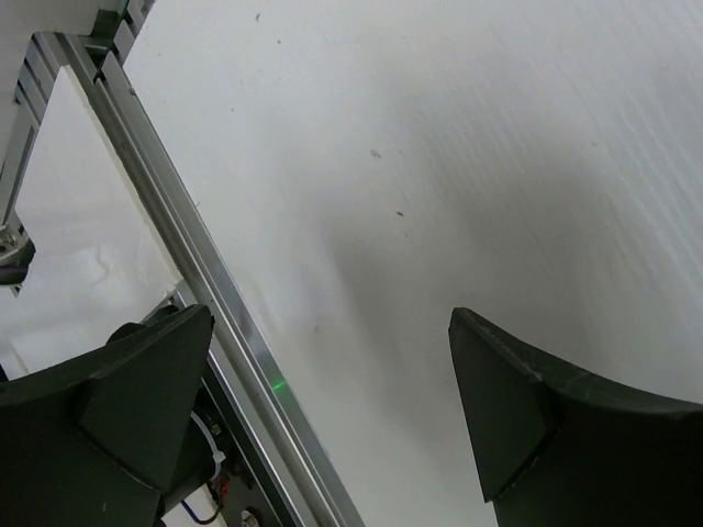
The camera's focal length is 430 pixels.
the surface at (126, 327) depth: 30 cm.
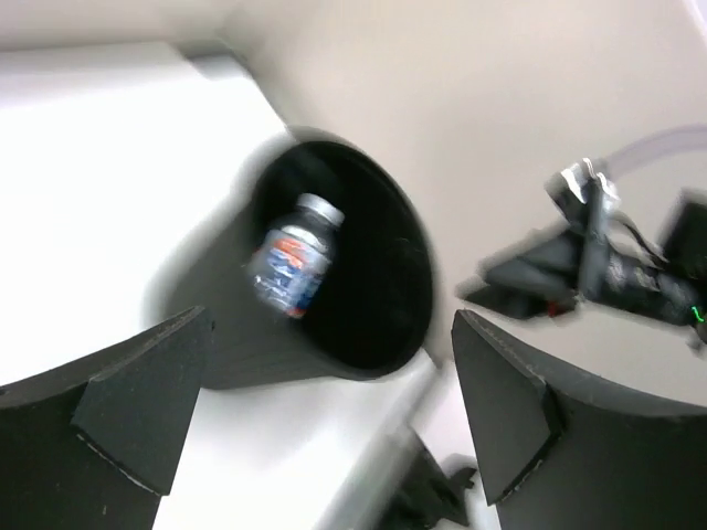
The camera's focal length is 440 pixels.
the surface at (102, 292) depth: 49 cm.
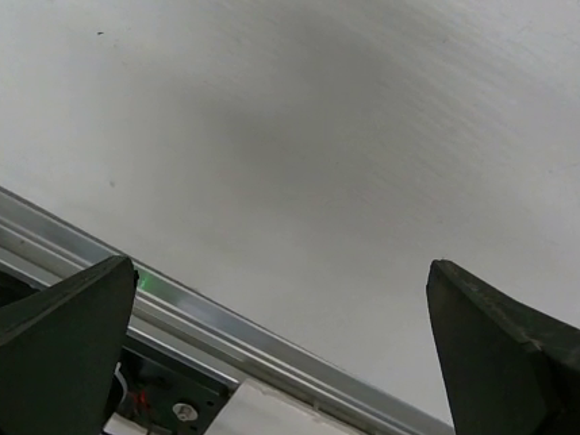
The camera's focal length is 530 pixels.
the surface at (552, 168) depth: 24 cm.
